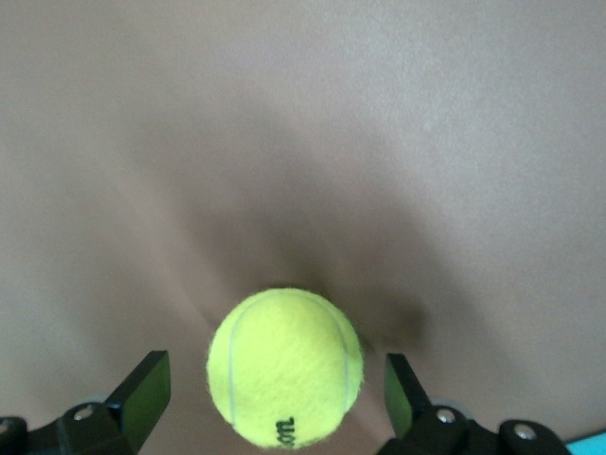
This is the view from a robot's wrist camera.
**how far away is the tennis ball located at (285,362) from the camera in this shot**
14cm

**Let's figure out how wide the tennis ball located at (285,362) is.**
6cm

